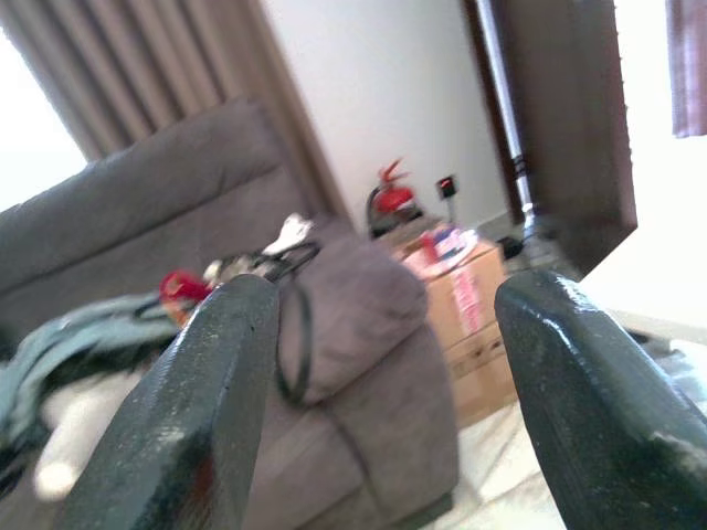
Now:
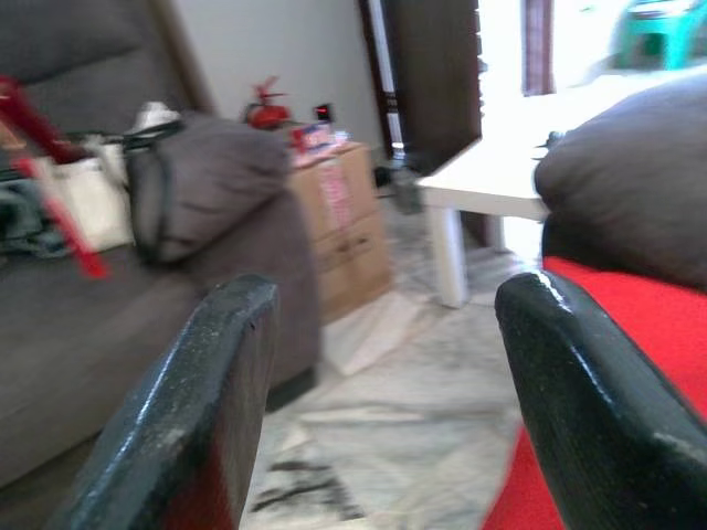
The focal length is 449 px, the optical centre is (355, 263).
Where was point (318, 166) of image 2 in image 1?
[450, 274]
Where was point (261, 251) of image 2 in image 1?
[397, 384]
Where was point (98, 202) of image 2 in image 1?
hidden
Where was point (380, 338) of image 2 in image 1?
[521, 455]
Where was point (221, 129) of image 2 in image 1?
[358, 262]
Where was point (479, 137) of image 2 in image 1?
[634, 228]
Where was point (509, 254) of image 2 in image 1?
[674, 356]
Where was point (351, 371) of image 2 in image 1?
[490, 495]
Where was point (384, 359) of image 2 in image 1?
[528, 484]
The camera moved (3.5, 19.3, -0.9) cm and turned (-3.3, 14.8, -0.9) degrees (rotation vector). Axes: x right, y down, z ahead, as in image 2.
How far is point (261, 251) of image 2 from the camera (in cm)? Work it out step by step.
Match in image 1: (397, 384)
Lens distortion: small
Corrected for the turn = (397, 384) rotated by (3.3, -14.8, 0.9) degrees = (279, 357)
Parallax in y = 357 − 251 = 106 px
Pixels from centre = 357 − 263 = 94 px
Depth = (focal length × move down − pixels from centre × move ahead) / parallax = (449 × 19.3 − 94 × (-0.9)) / 106 = (8665.7 − (-84.6)) / 106 = 8750.3 / 106 = 82.5 cm
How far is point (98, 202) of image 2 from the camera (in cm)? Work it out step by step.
Match in image 1: hidden, so can't triangulate
Depth ≈ 78.5 cm
